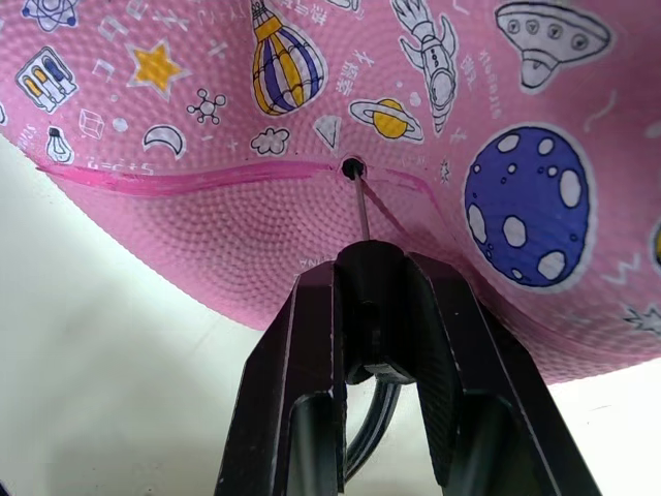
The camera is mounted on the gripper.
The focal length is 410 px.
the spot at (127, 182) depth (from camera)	8.9 centimeters
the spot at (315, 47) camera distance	10.0 centimeters
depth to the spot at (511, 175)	6.6 centimeters
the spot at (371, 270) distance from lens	8.6 centimeters
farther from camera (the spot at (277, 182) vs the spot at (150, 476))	the spot at (150, 476)
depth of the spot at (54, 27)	7.5 centimeters
